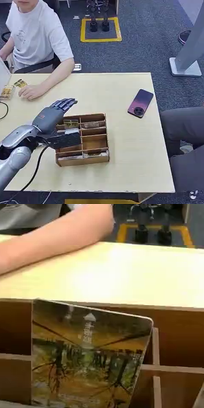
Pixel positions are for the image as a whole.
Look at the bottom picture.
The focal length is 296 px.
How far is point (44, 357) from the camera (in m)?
0.146
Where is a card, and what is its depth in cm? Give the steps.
Location: (88, 356)
Edge pixels: (30, 350), (139, 369)
Apparent size = √((139 − 30)² + (369 − 350)²) = 111 px
Physical size ≈ 5.4 cm
Depth = focal length × physical size ÷ apparent size = 296 × 5.4 ÷ 111 = 14.4 cm
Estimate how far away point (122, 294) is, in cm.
39.8
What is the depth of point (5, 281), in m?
0.438
